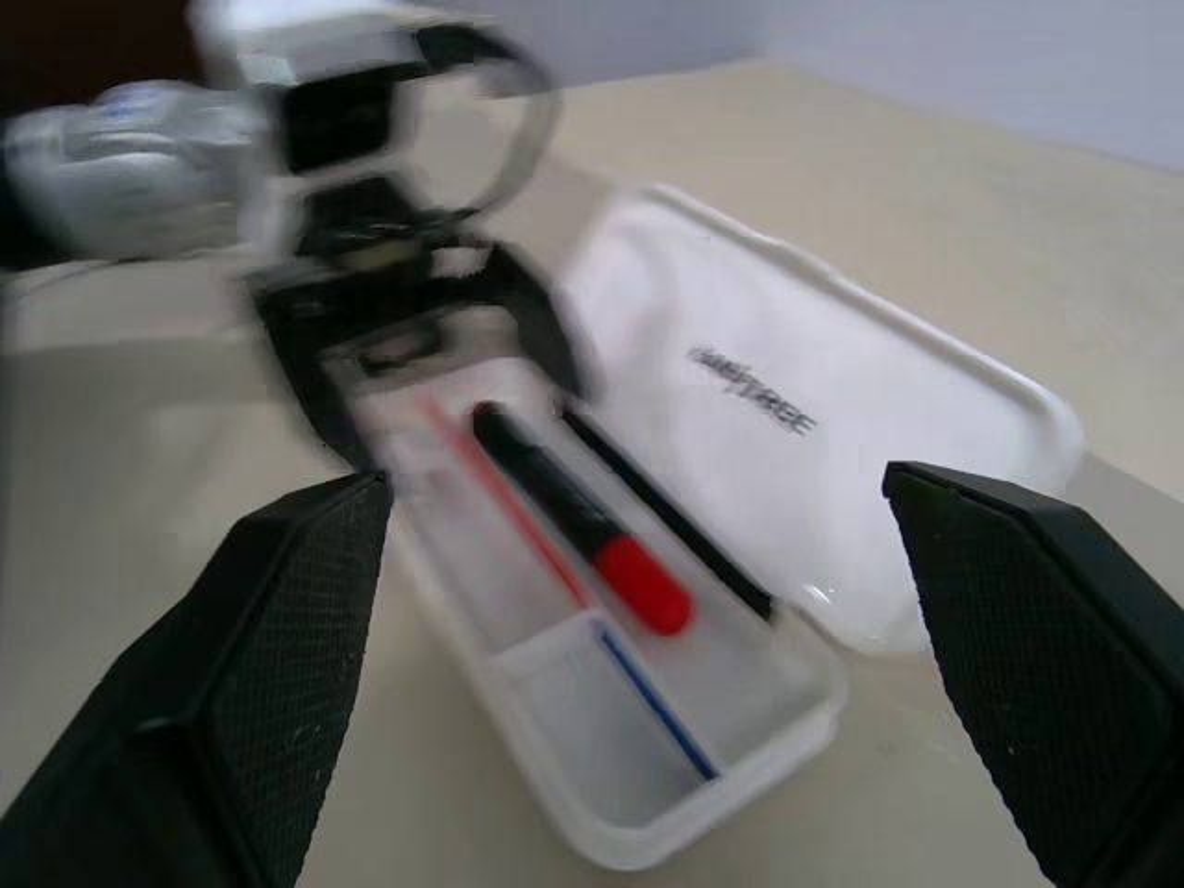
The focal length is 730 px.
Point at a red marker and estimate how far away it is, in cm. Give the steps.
Pixel: (635, 574)
Edge pixels: (563, 532), (598, 499)
Span in pixels = √((598 - 563)² + (532 - 499)²) = 48 px
Real span ≈ 1.7 cm
Depth = focal length · real span / span in pixels = 730 · 1.7 / 48 = 25.9 cm
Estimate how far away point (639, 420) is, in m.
0.304
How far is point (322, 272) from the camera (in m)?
0.225
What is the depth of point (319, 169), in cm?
21.7
